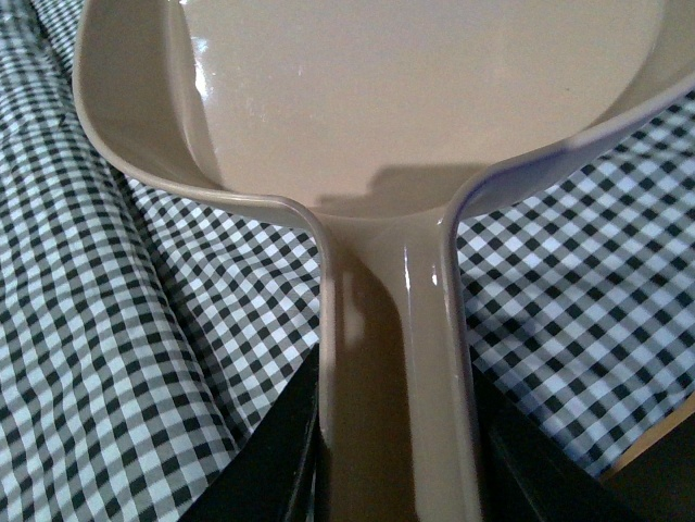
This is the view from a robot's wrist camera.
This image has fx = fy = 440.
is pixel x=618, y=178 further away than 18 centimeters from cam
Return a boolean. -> true
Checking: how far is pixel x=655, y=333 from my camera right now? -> 31.5 centimeters
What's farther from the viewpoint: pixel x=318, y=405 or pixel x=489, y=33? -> pixel x=489, y=33
